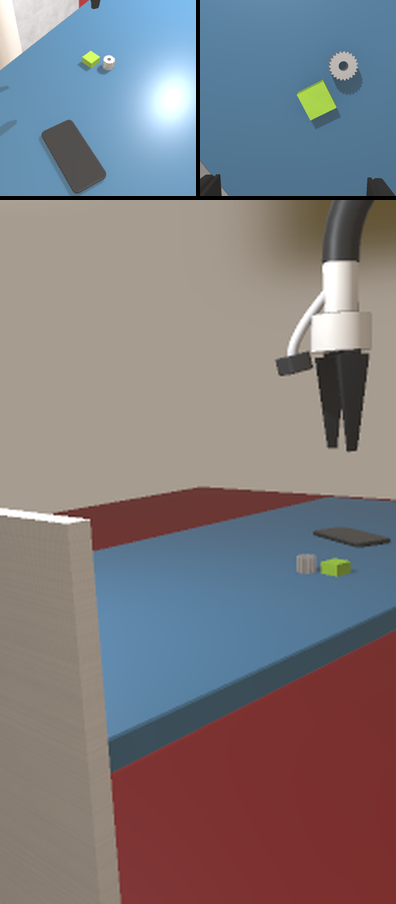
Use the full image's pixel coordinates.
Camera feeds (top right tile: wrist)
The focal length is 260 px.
**What's the camera depth reading for the block in cm?**
I'd say 26.5 cm.

**lateral delta fingertips to the block
(Unit: cm)**
Close to 0.8 cm right.

**vertical gripper-frame offset to the block in cm?**
About 0.8 cm up.

